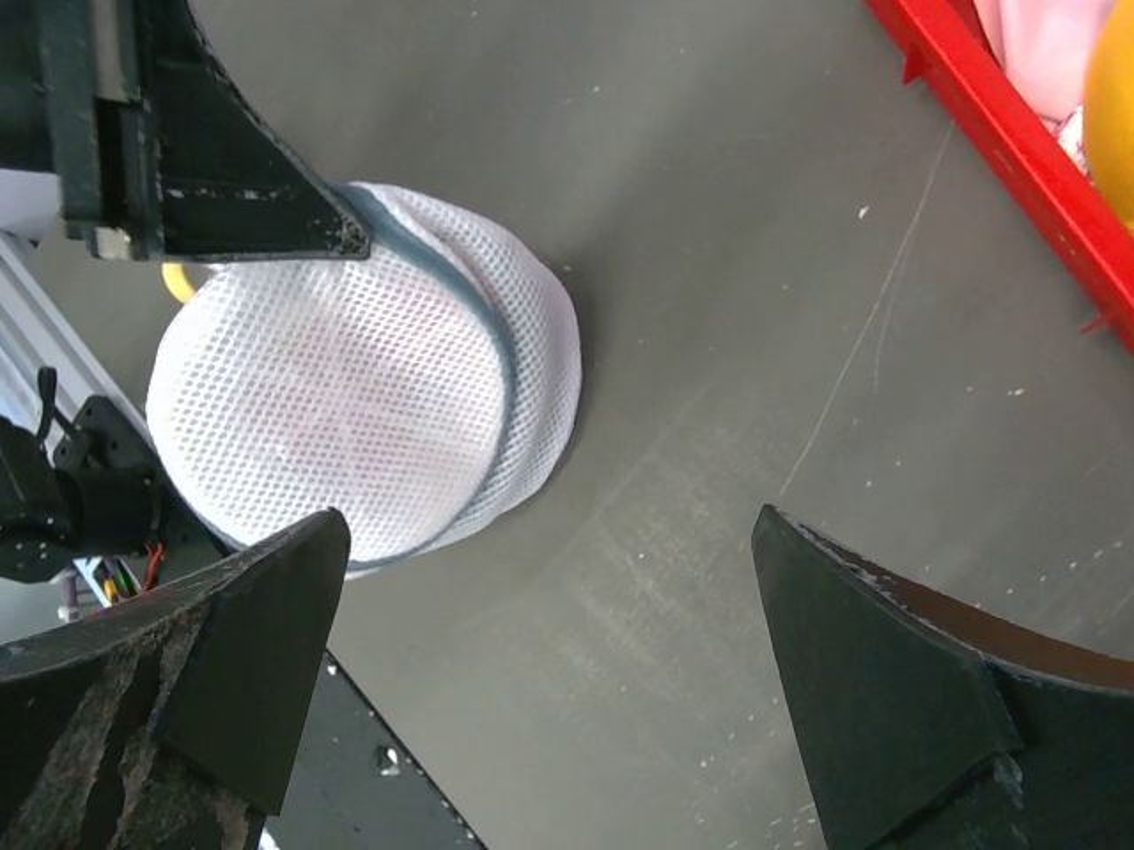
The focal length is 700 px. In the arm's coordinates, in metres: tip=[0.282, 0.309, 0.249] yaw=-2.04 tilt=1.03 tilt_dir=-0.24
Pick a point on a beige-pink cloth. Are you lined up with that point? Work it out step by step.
Beige-pink cloth: at (1040, 39)
Where the gripper would land if lowered vertically: (709, 517)
Gap right in the image ≈ 0.155 m
Gap up in the image ≈ 0.214 m
Image right, in the arm's axes = (cos(yaw), sin(yaw)) = (cos(-2.04), sin(-2.04)) = (-0.452, -0.892)
Image up, in the arm's axes = (-sin(yaw), cos(yaw)) = (0.892, -0.452)
Move = gap right · image right + gap up · image up = 0.155 · (-0.452, -0.892) + 0.214 · (0.892, -0.452) = (0.121, -0.235) m
Target = tip + move = (0.282, 0.309) + (0.121, -0.235) = (0.403, 0.074) m
Length of the move = √(0.121² + (-0.235)²) = 0.264 m
Lined up (within 0.02 m)? 0.264 ≥ 0.02, so no
